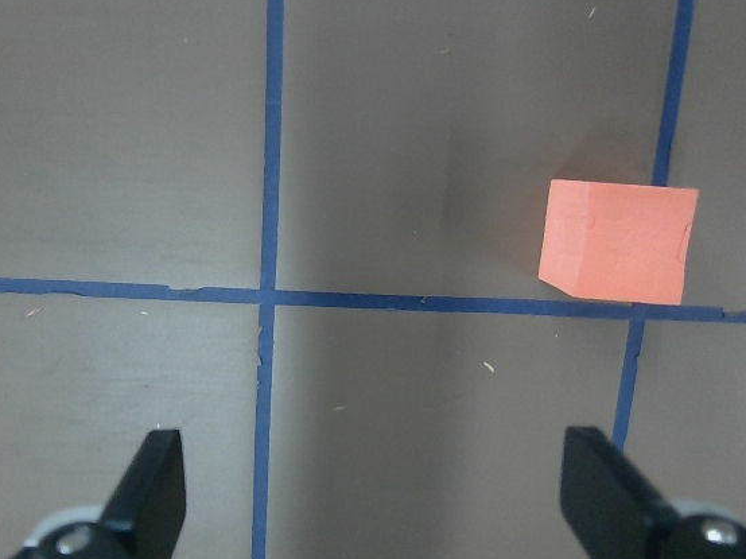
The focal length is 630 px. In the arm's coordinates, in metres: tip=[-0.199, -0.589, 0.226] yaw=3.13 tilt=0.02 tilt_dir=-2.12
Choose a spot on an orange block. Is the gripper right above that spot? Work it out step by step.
Orange block: at (616, 243)
Where the gripper would land: (348, 280)
Error right in the image ≈ 0.142 m
Error up in the image ≈ 0.029 m
Image right, in the arm's axes = (cos(yaw), sin(yaw)) = (cos(3.13), sin(3.13)) = (-1.000, 0.012)
Image up, in the arm's axes = (-sin(yaw), cos(yaw)) = (-0.012, -1.000)
Move = error right × image right + error up × image up = 0.142 × (-1.000, 0.012) + 0.029 × (-0.012, -1.000) = (-0.142, -0.027) m
New position = tip + move = (-0.199, -0.589) + (-0.142, -0.027) = (-0.341, -0.616) m
Length of the move = √((-0.142)² + (-0.027)²) = 0.145 m
Lined up (within 0.02 m)? 0.145 ≥ 0.02, so no
